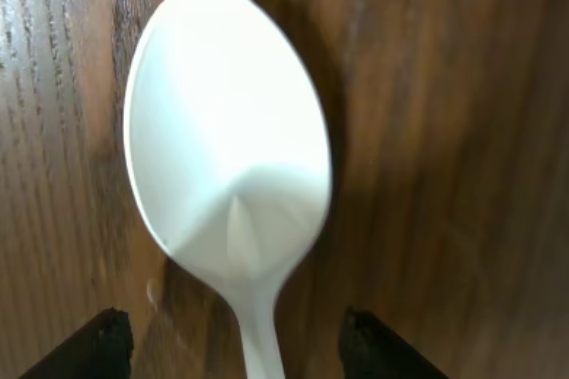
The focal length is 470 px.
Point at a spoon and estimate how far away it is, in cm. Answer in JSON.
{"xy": [224, 131], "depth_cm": 8.9}
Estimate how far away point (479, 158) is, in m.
0.10
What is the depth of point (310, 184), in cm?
9.3
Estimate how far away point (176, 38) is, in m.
0.08
